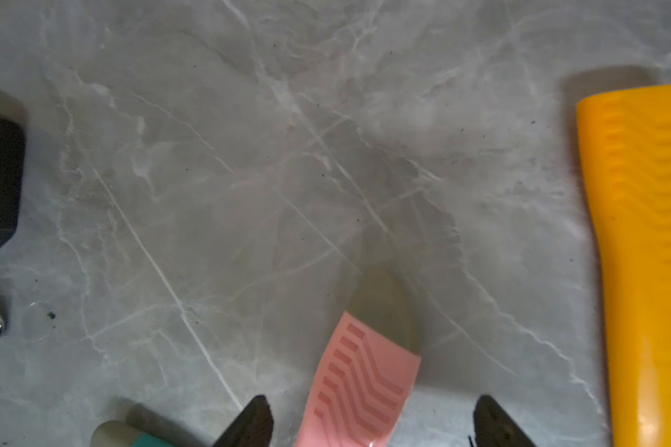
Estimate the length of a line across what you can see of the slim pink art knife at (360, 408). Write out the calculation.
Actual size ≈ 3.3 cm
Opposite edges: (311, 389), (396, 423)
Apparent size = √((396 - 311)² + (423 - 389)²) = 92 px
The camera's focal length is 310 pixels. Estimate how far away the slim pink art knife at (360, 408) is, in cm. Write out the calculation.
Depth = focal length × actual size / apparent size = 310 × 3.3 / 92 = 11.1 cm
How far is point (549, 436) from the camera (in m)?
0.12
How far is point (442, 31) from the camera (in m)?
0.13
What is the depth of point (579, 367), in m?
0.12
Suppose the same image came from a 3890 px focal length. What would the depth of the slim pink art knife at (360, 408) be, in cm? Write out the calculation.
Depth = focal length × actual size / apparent size = 3890 × 3.3 / 92 = 139.5 cm
